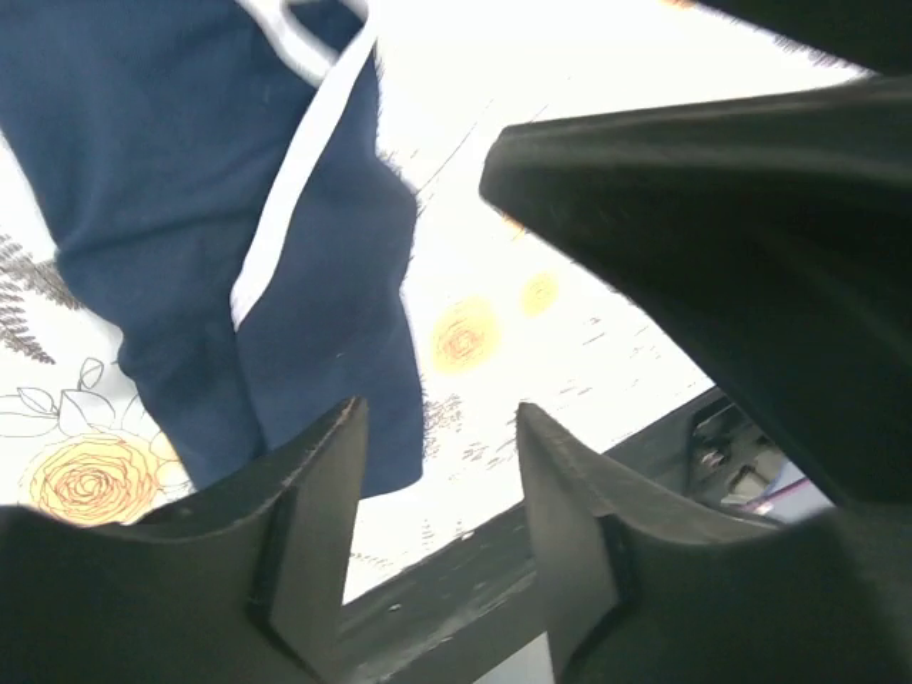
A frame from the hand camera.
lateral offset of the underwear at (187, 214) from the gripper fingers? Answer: left by 7.0 cm
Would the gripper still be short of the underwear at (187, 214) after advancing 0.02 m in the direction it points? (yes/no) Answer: yes
